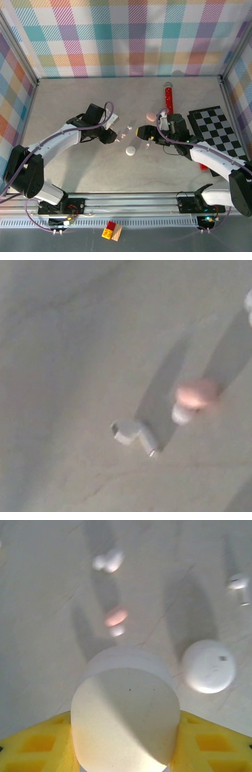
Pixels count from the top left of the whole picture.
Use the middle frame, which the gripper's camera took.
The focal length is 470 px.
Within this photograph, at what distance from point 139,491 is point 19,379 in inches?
6.71

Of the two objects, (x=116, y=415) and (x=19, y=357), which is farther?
(x=19, y=357)

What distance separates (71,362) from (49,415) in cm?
4.3

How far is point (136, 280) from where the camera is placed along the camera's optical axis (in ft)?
1.025

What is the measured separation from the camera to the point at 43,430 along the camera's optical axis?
0.349 meters

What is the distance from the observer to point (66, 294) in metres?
0.366

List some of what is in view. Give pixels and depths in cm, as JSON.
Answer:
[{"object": "earbuds", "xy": [195, 395], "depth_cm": 24.1}]

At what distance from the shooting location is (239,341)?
9.67 inches

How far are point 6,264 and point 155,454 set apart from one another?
0.277 m

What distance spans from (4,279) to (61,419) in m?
0.185

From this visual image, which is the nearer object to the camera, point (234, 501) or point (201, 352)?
point (234, 501)

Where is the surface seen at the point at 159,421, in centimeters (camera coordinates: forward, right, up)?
(27.0, 1.8, -2.1)

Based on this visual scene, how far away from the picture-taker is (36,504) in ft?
1.095

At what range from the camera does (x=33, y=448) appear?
0.351 metres

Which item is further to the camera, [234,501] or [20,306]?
[20,306]

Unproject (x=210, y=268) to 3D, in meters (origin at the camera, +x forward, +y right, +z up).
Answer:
(0.271, 0.045, 0.064)

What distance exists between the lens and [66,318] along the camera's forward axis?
0.359m

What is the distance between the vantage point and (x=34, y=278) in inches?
16.07
